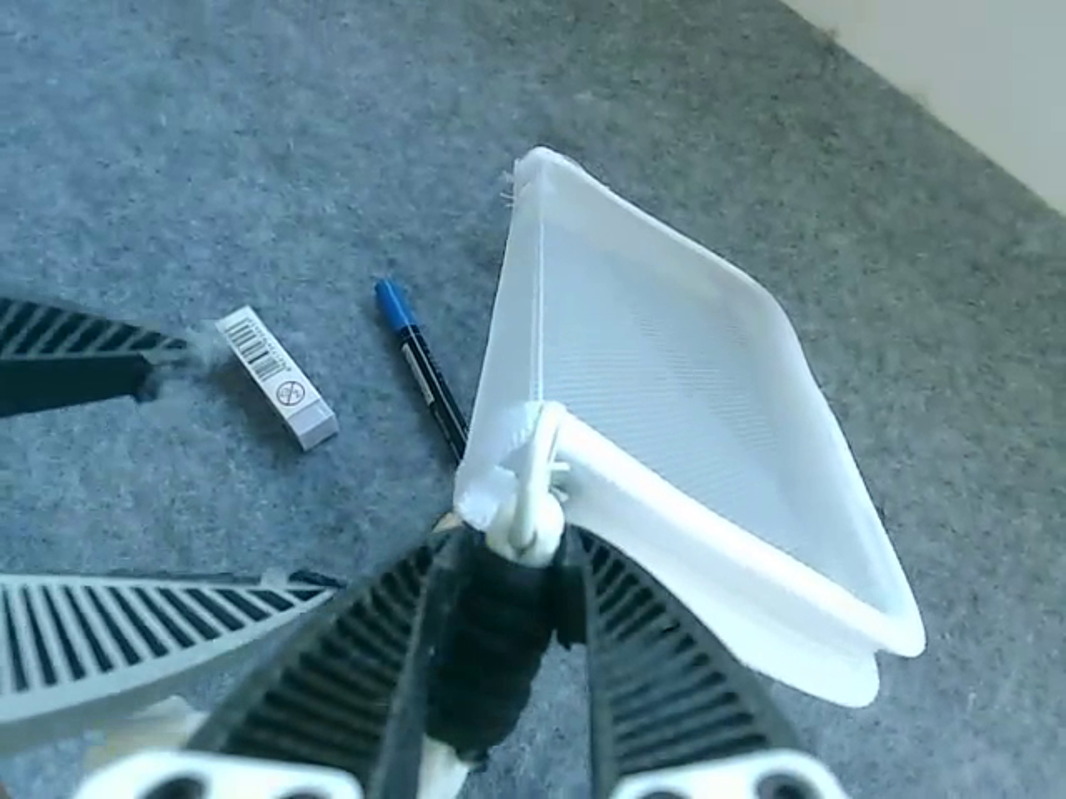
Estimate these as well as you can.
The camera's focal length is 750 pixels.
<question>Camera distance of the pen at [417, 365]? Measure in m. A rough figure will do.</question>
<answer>0.30 m.</answer>
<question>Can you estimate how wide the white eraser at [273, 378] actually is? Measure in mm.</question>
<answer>16 mm.</answer>
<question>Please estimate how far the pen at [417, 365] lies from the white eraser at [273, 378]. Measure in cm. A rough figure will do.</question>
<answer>5 cm.</answer>
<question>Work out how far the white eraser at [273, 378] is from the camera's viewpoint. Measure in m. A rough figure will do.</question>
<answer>0.29 m.</answer>
